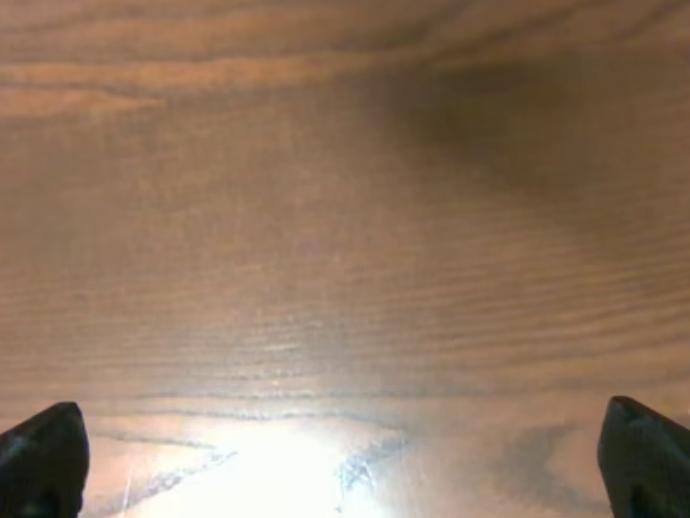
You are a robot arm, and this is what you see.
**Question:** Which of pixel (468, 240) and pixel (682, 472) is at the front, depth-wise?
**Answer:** pixel (682, 472)

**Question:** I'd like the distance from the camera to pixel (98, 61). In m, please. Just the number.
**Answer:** 0.293

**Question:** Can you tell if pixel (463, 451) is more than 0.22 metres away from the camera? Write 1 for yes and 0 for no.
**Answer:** 1

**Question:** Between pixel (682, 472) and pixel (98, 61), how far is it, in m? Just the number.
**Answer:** 0.311

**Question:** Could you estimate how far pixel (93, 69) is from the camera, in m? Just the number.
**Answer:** 0.293

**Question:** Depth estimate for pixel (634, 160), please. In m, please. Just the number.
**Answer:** 0.270

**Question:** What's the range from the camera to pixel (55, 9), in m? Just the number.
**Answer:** 0.297

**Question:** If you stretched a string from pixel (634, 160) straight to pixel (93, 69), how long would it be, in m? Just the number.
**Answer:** 0.281

